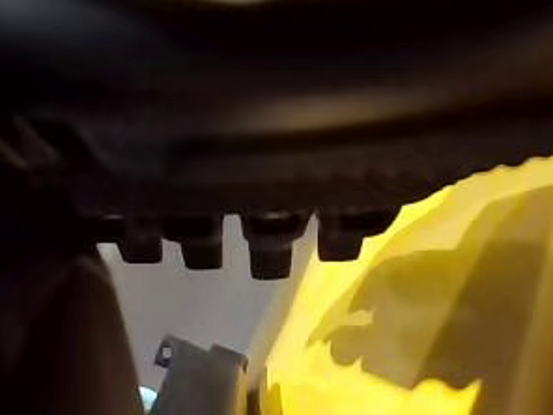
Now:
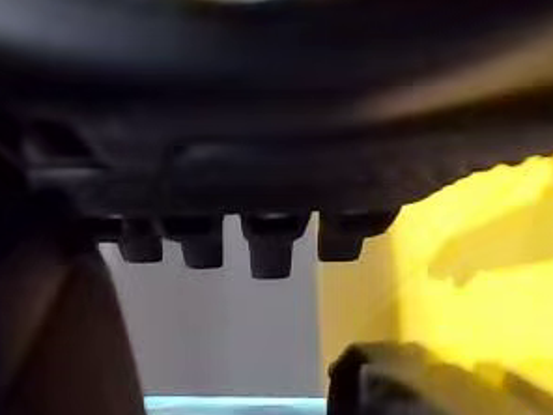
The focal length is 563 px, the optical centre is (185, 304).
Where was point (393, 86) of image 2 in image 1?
on the gripper
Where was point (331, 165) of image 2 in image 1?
on the gripper
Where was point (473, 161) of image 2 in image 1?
on the gripper
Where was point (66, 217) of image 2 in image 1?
on the gripper
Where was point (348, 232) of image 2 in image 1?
on the gripper
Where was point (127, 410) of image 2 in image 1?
on the gripper
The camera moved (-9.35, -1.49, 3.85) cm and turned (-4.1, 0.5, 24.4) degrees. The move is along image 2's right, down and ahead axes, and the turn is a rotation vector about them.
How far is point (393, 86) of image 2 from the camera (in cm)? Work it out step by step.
Same point in image 1: it moves with the camera, so can't triangulate
Estimated depth ≈ 5.0 cm
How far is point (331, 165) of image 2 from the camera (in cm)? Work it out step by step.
Same point in image 1: it moves with the camera, so can't triangulate
Estimated depth ≈ 6.0 cm
